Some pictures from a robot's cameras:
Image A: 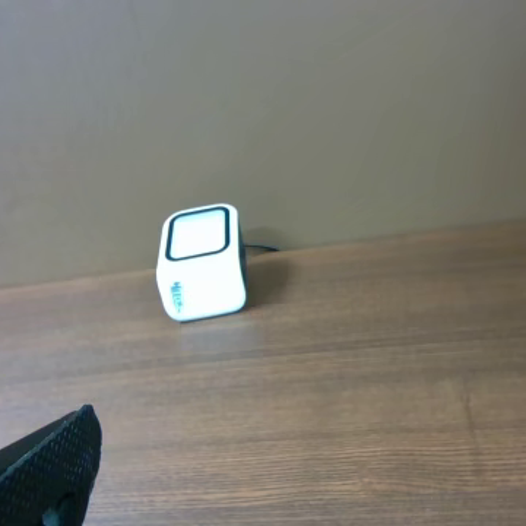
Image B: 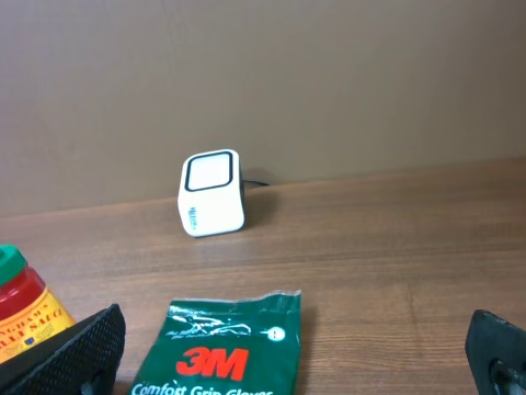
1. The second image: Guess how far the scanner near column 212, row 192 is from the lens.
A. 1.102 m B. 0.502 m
B.
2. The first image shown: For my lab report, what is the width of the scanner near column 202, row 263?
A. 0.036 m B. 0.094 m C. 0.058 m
B.
